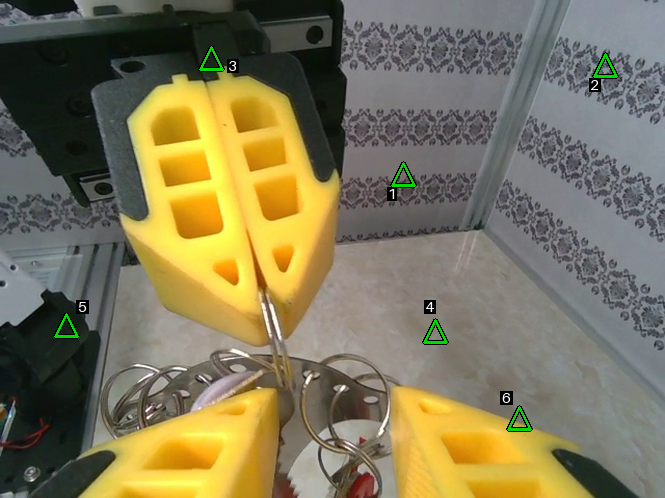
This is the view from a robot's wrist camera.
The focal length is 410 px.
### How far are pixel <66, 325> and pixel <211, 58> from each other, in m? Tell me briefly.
About 0.407 m, straight-line.

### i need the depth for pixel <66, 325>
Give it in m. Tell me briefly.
Roughly 0.412 m.

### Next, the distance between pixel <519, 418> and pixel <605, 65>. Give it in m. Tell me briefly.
Around 0.545 m.

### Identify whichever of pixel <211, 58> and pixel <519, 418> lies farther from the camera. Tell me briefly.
Pixel <519, 418>.

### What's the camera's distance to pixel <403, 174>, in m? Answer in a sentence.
The depth is 0.821 m.

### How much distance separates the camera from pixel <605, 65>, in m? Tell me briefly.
Roughly 0.625 m.

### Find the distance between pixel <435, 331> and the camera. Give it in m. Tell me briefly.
Looks like 0.624 m.

